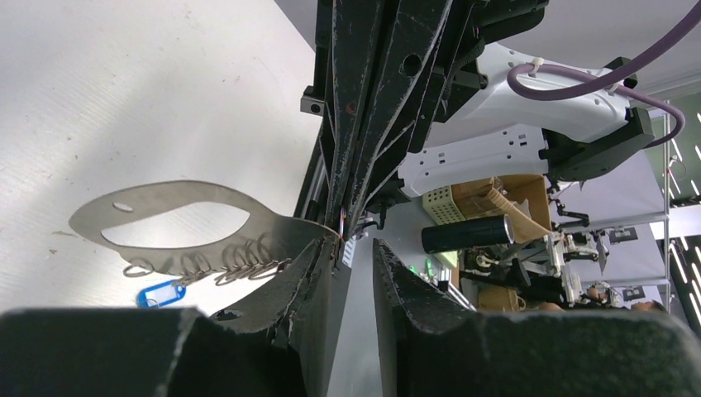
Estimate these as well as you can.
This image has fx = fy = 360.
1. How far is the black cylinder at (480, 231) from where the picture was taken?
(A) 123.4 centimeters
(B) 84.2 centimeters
B
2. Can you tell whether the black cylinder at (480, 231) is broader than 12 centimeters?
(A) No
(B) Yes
A
